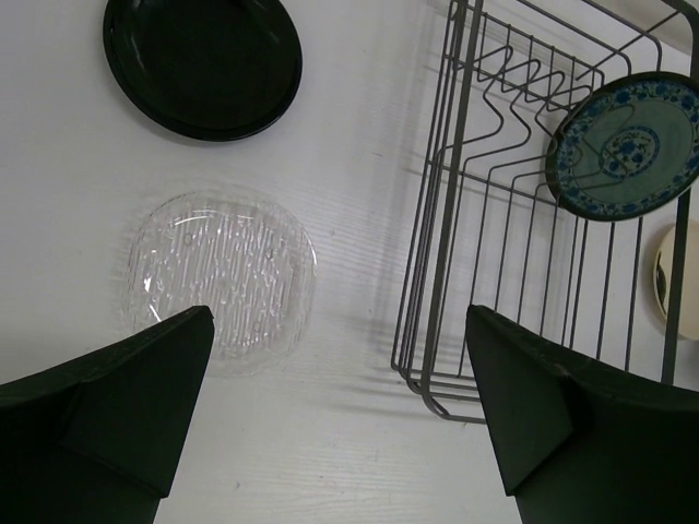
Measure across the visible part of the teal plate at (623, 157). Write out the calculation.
True size ≈ 13.7 cm
Edges: (622, 79), (622, 219)
Size in the image = 219 - 79 = 140 px
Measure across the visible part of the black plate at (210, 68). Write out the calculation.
True size ≈ 14.4 cm
Edges: (111, 70), (300, 70)
Size in the image = 300 - 111 = 189 px
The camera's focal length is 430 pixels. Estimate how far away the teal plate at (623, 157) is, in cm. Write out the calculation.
Distance from the camera = focal length * true size / size in the image = 430 * 13.7 / 140 = 42.1 cm
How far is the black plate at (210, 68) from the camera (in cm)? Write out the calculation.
Distance from the camera = focal length * true size / size in the image = 430 * 14.4 / 189 = 32.8 cm
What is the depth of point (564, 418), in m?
0.082
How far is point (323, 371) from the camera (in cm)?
37.5
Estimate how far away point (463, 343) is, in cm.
42.2
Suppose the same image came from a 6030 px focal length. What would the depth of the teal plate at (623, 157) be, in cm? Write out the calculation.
Distance from the camera = focal length * true size / size in the image = 6030 * 13.7 / 140 = 590.1 cm
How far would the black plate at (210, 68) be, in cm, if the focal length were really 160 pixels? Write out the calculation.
Distance from the camera = focal length * true size / size in the image = 160 * 14.4 / 189 = 12.2 cm
